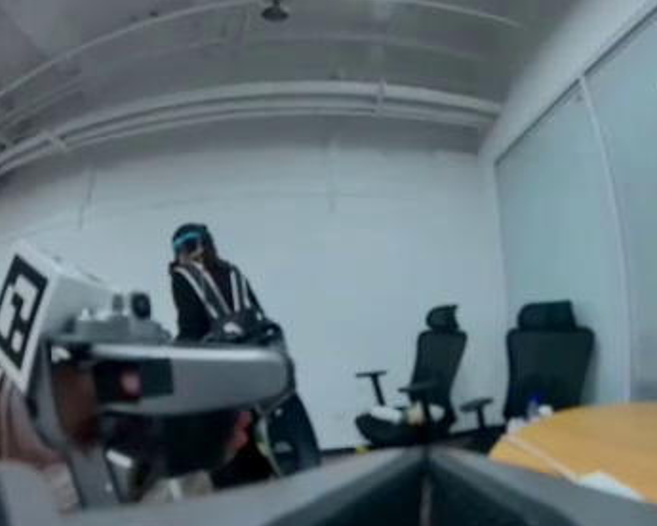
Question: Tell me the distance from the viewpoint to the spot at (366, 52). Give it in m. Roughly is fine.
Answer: 2.6

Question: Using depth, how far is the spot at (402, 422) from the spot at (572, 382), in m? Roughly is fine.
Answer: 1.0

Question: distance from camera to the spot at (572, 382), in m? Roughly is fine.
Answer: 1.0

